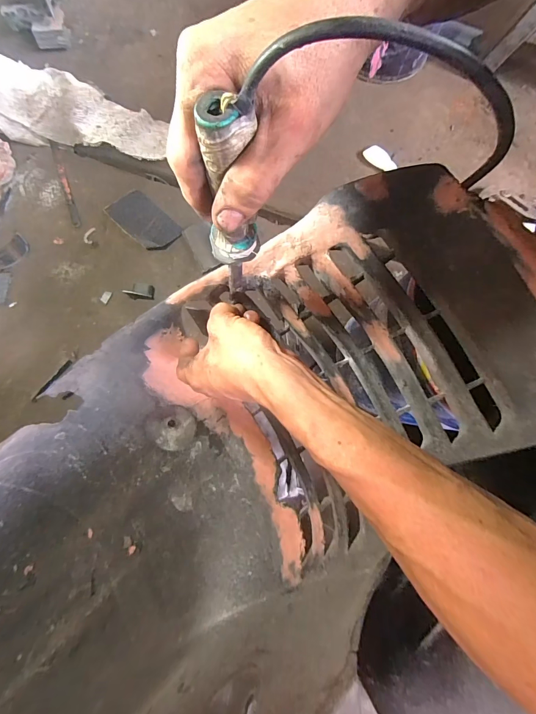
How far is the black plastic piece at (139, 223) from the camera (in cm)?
55.5
